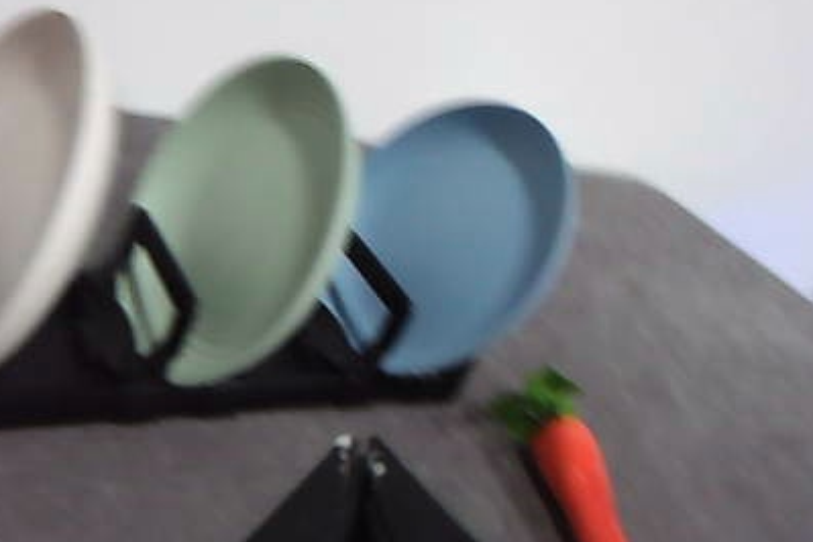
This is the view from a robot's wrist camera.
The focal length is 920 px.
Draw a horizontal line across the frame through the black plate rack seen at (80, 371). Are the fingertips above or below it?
below
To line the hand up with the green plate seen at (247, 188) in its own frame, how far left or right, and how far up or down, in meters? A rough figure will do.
left by 0.07 m; down by 0.07 m
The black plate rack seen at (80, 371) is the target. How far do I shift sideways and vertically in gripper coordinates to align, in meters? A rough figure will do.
left by 0.16 m; down by 0.16 m
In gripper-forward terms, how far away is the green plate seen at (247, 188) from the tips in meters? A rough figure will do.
0.43 m
